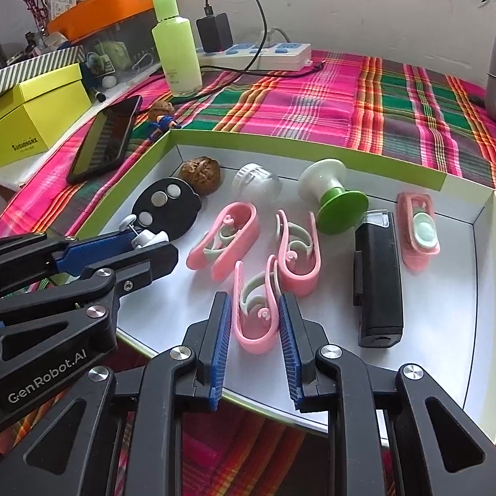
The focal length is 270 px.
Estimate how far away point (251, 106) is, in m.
0.274
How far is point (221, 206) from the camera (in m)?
0.186
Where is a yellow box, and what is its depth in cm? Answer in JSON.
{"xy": [41, 117], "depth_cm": 30.9}
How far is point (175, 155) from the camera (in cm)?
21.4
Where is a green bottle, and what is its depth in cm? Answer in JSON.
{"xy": [173, 39], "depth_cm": 26.5}
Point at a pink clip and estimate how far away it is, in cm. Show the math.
Position in the image: (232, 234)
Edges: (210, 262), (253, 206)
Apparent span = sqrt((253 - 210)^2 + (262 - 206)^2) = 71 px
Physical span ≈ 4.1 cm
Depth = focal length * physical span / apparent span = 270 * 4.1 / 71 = 15.6 cm
